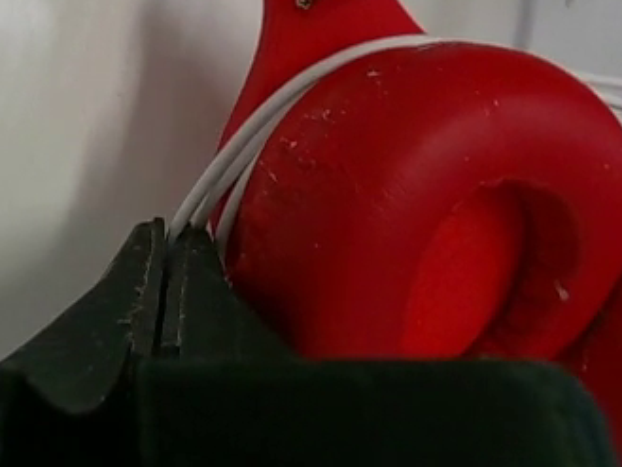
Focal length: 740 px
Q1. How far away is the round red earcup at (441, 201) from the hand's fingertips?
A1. 5.6cm

